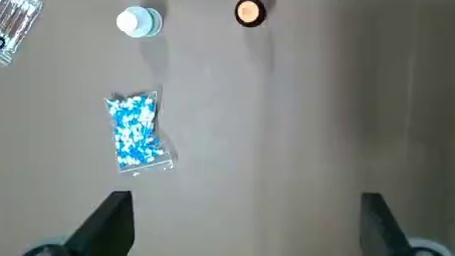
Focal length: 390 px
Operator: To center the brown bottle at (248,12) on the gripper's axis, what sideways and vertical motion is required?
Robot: 2.8 cm left / 8.4 cm up
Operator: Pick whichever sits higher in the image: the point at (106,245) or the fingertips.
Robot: The fingertips
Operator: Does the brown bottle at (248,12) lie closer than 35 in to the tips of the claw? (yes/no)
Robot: Yes
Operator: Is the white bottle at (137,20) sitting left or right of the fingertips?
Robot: Left
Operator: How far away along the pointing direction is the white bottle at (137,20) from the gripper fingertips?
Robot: Approximately 40.1 cm
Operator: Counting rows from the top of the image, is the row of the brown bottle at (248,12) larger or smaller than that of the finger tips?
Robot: Smaller
